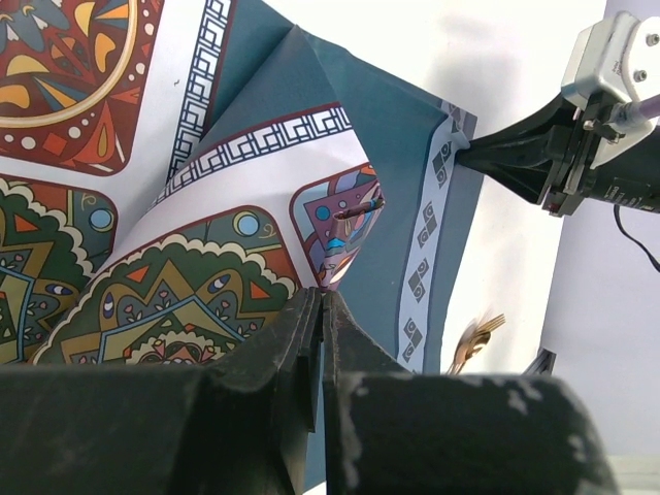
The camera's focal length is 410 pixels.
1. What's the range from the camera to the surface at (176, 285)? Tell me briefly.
The depth is 5.2 in.
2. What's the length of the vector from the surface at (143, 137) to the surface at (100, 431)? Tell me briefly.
Around 6.5 in.
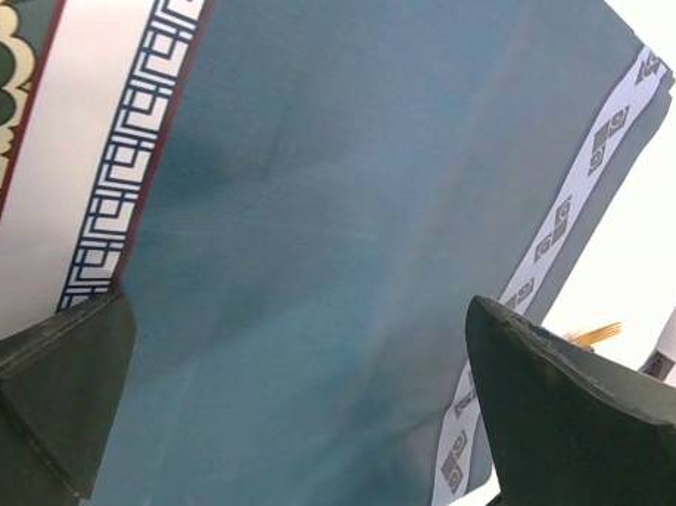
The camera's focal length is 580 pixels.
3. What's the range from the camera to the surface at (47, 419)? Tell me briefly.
The depth is 4.1 in.
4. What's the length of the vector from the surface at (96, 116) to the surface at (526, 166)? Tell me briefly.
Around 7.8 in.
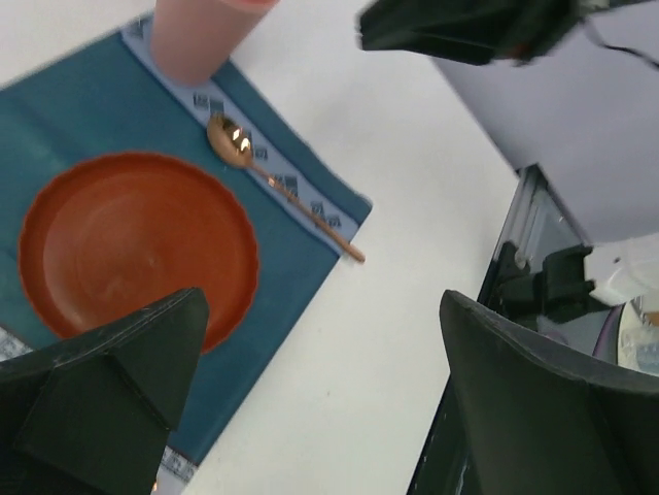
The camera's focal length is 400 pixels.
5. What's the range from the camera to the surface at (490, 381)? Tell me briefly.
The depth is 4.0 in.
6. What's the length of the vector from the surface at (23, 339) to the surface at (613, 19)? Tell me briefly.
Around 29.3 in.
